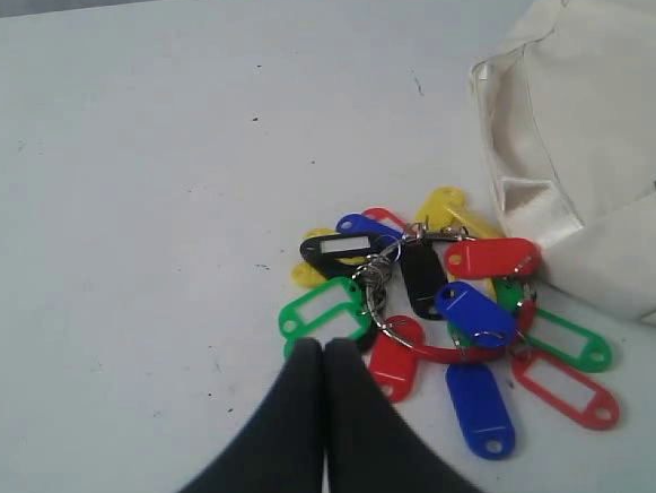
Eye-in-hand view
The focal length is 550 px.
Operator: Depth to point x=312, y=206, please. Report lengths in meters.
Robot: I'd say 0.363 m.
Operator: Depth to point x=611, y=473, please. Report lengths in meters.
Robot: I'd say 0.233 m.
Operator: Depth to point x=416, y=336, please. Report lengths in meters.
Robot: I'd say 0.280 m.
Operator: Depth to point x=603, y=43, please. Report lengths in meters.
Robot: I'd say 0.343 m.
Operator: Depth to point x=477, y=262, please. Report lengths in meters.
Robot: I'd say 0.297 m.
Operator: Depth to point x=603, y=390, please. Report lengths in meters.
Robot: I'd say 0.258 m.
